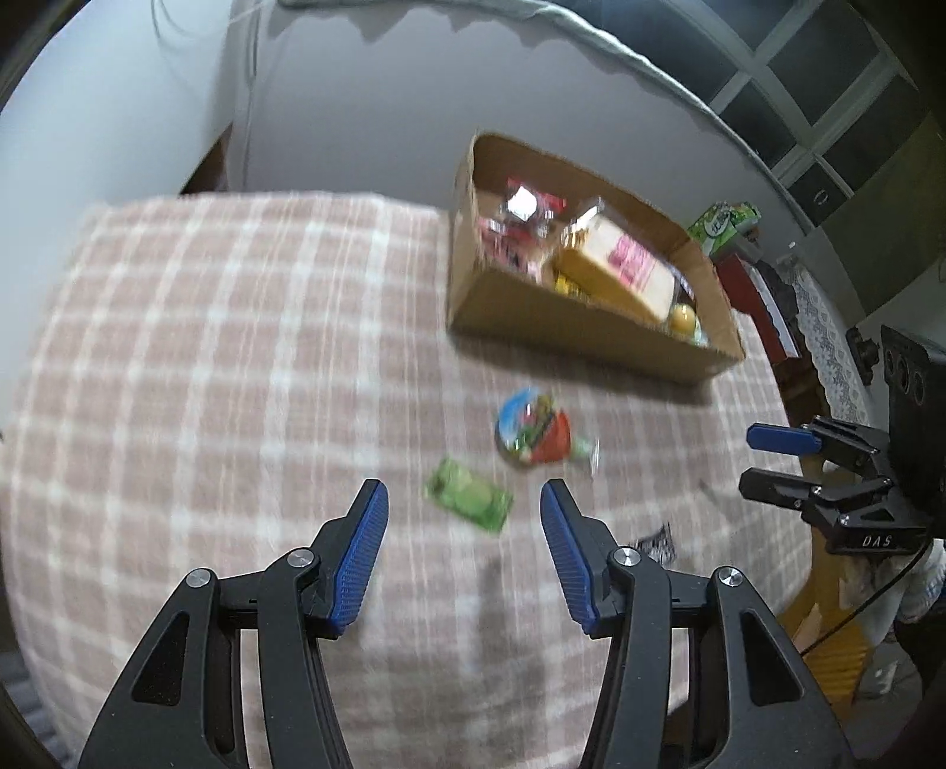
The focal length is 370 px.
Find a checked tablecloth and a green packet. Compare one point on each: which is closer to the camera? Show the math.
Checked tablecloth: pixel (207, 367), depth ≈ 16.4 cm
Green packet: pixel (469, 496), depth ≈ 18.9 cm
Depths: 16.4 < 18.9
Closer: checked tablecloth
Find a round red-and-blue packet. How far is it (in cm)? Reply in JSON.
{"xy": [534, 429], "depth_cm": 20.0}
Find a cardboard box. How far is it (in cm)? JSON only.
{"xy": [590, 330], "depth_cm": 21.5}
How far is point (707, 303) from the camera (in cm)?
29.8
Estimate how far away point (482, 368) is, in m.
0.23
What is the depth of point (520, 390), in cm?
22.9
